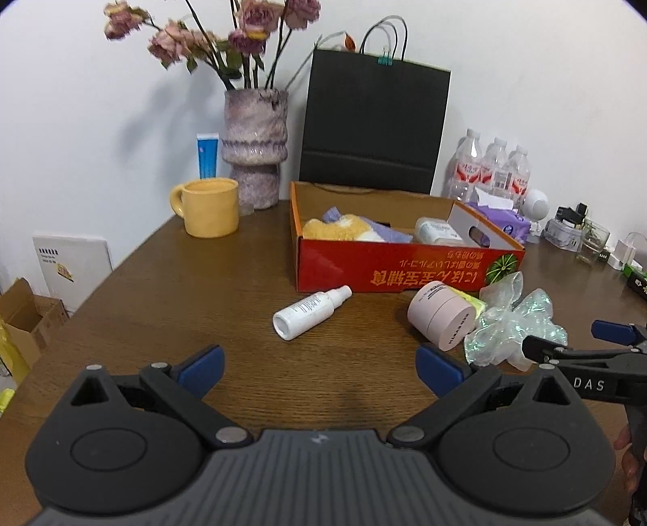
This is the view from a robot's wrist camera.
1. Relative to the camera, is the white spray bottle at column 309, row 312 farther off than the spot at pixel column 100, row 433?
Yes.
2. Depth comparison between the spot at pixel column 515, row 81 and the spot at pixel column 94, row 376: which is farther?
The spot at pixel column 515, row 81.
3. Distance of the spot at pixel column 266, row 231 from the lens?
50.3 centimeters.
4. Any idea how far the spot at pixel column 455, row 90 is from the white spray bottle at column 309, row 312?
60.8 centimeters.
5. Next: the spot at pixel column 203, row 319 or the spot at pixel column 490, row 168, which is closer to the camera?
The spot at pixel column 203, row 319.
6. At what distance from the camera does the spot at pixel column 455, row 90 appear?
54.5 centimeters.
